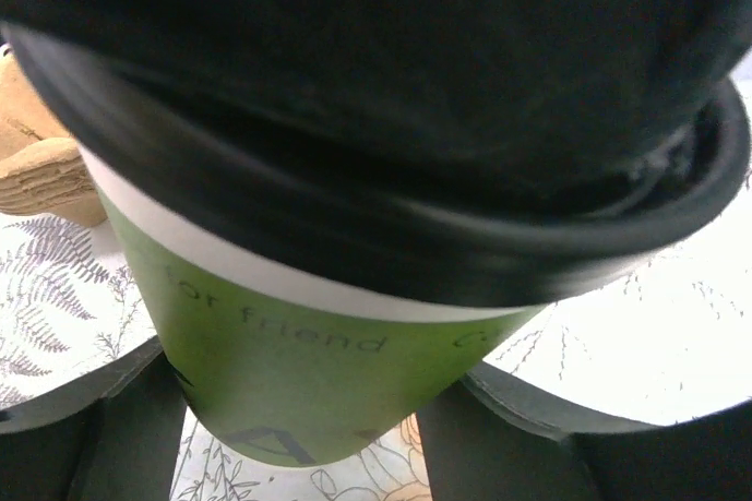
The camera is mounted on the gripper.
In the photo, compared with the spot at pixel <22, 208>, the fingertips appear lower.
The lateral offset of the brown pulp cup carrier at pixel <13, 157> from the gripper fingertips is 12 cm left.
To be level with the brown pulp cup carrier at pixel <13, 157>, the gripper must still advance 8 cm.
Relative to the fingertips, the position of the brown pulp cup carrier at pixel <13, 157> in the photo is higher.
